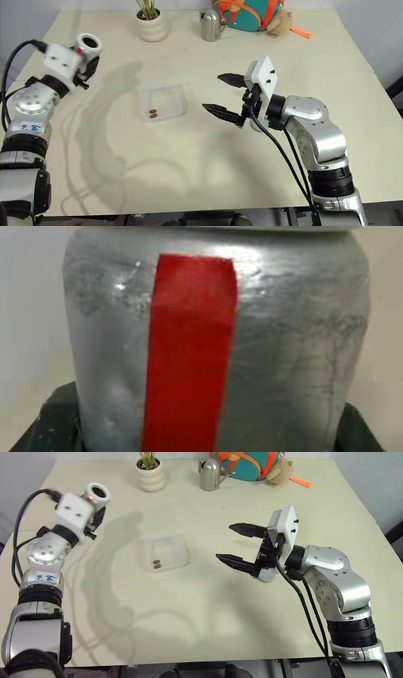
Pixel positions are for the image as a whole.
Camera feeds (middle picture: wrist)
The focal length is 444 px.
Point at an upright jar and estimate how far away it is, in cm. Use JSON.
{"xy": [217, 385], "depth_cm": 5.7}
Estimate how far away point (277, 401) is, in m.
0.06
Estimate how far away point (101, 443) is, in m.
0.07
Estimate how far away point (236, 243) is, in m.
0.06
